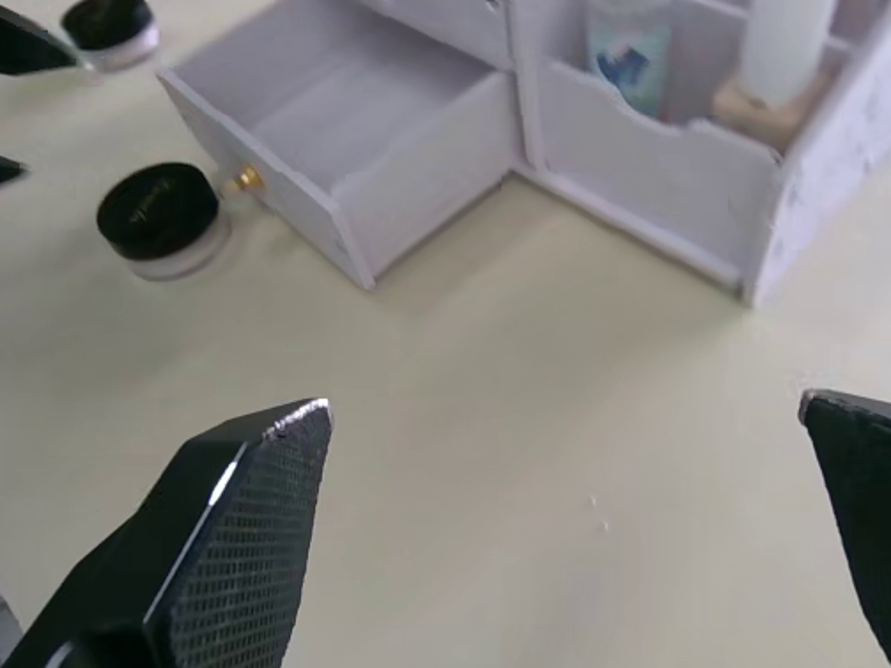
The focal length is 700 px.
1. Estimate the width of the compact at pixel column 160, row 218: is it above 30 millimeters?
yes
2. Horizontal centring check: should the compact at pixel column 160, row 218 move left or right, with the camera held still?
right
